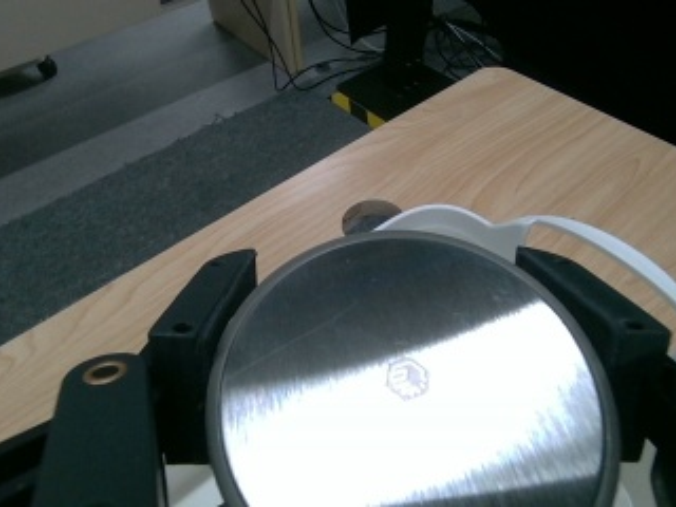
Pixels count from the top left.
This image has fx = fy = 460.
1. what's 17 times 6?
102
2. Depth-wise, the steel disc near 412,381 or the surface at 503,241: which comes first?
the steel disc near 412,381
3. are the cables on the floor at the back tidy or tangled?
loose and tangled
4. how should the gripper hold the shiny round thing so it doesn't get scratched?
by the rim, with gentle pressure
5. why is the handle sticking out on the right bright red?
it isn't, it's white
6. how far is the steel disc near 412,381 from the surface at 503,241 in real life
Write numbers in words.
sixteen centimetres
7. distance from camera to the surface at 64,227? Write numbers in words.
one hundred twenty-three centimetres
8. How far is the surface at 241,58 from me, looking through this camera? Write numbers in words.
one hundred seventy-one centimetres
